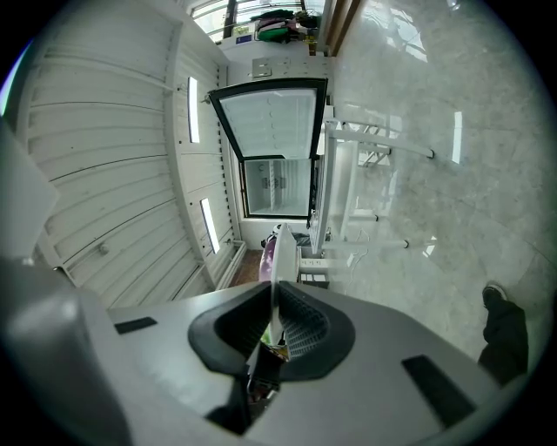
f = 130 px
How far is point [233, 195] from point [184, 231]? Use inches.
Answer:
Roughly 80.1 in in a straight line.
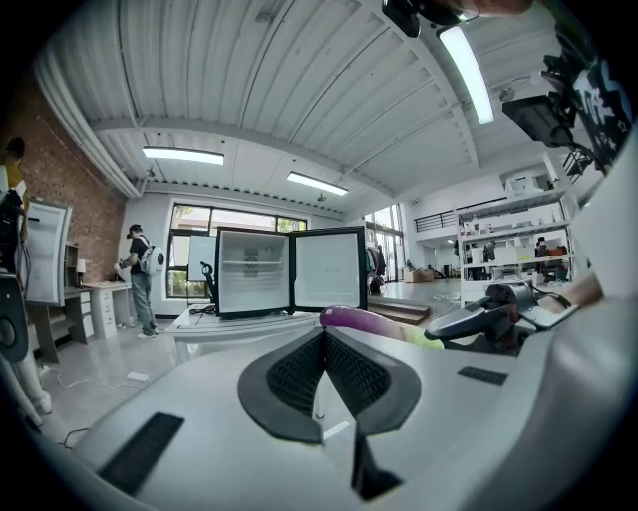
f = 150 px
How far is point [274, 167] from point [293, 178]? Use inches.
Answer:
Roughly 23.0 in in a straight line.
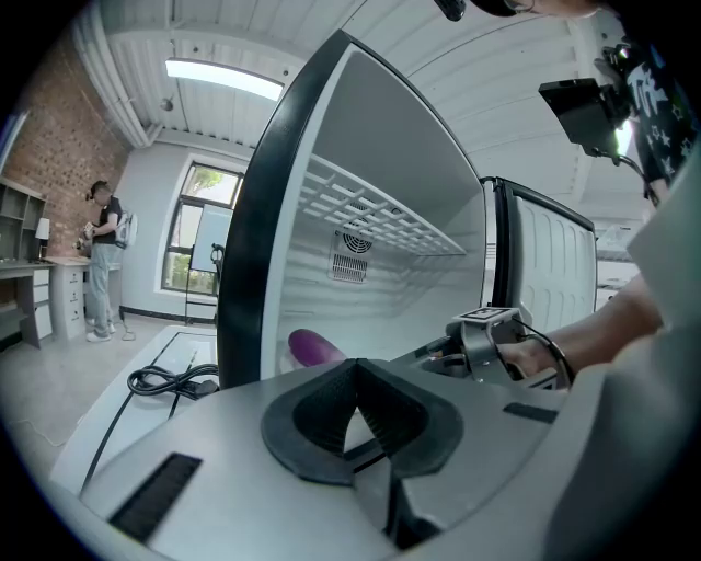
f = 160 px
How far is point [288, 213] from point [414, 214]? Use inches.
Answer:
Roughly 7.0 in in a straight line.
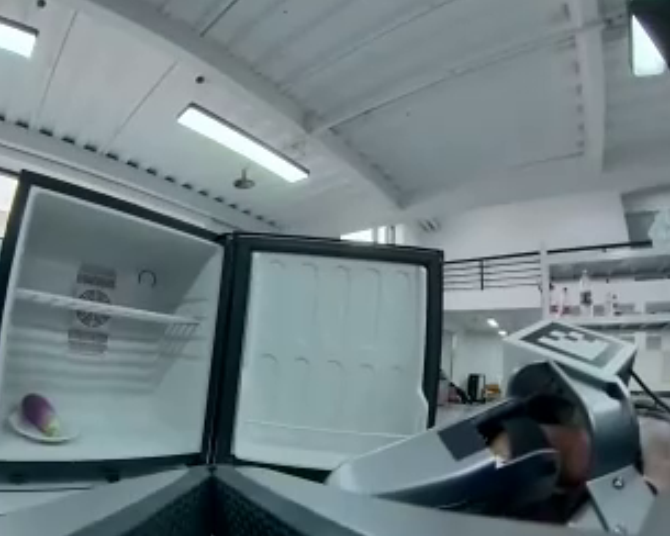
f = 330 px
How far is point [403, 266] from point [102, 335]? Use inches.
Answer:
Roughly 26.1 in in a straight line.
